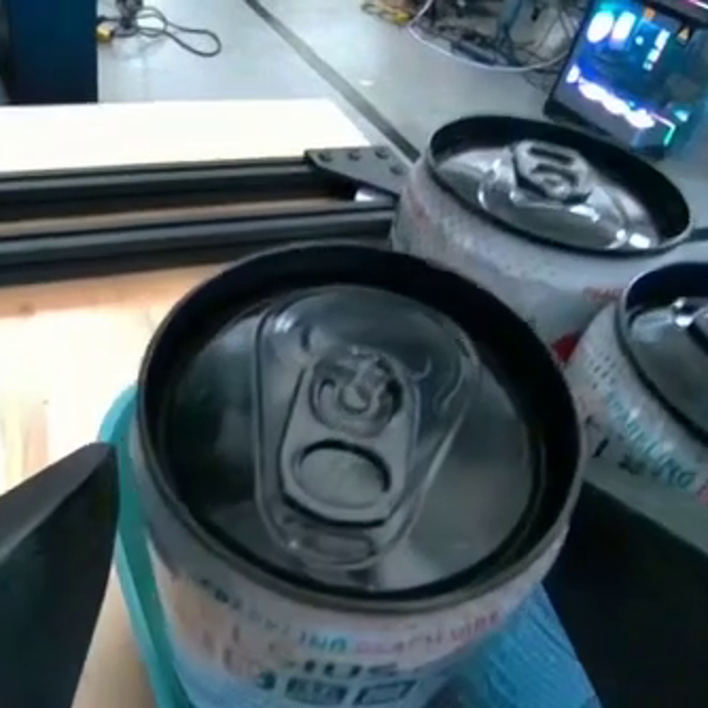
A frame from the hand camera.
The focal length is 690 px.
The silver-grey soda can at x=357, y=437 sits 1 in from the gripper's fingertips.
